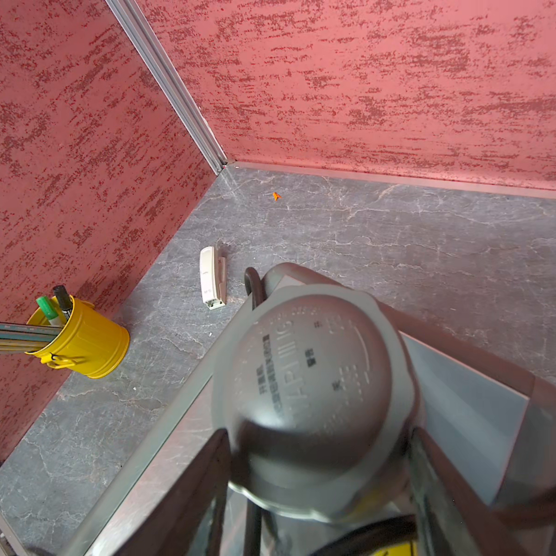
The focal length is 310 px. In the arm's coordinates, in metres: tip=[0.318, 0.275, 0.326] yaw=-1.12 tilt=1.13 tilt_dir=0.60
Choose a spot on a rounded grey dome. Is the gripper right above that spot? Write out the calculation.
Rounded grey dome: pixel (310, 385)
Where the gripper would land: (317, 450)
Gap right in the picture ≈ 0.003 m
Gap up in the picture ≈ 0.013 m
Picture right, in the arm's axes = (cos(yaw), sin(yaw)) = (cos(-1.12), sin(-1.12)) = (0.436, -0.900)
Picture up, in the arm's axes = (-sin(yaw), cos(yaw)) = (0.900, 0.436)
Move = gap right × picture right + gap up × picture up = 0.003 × (0.436, -0.900) + 0.013 × (0.900, 0.436) = (0.013, 0.003) m
Target = tip + move = (0.318, 0.275) + (0.013, 0.003) = (0.331, 0.278) m
Distance to move = √(0.013² + 0.003²) = 0.013 m
Lined up (within 0.02 m)? 0.013 < 0.02, so yes
